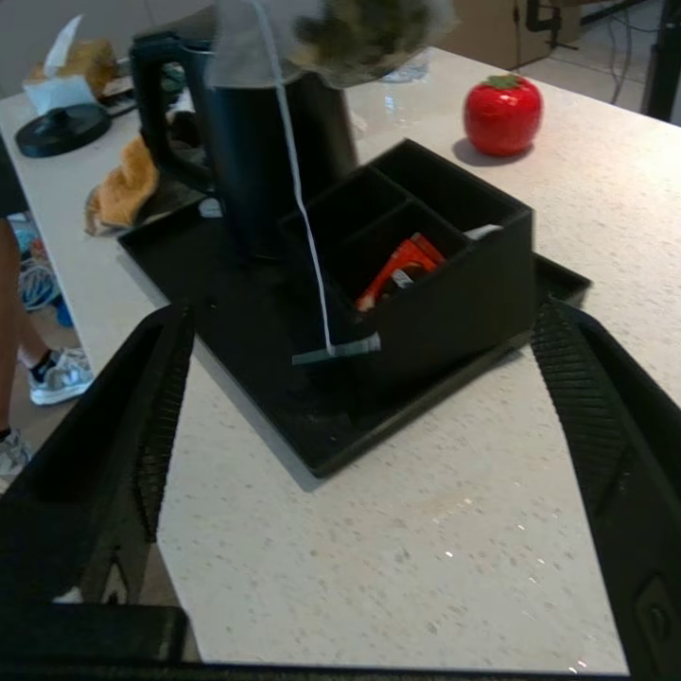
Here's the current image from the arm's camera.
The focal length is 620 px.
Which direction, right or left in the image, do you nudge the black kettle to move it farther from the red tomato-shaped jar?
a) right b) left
b

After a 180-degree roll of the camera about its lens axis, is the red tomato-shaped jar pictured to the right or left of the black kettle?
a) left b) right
a

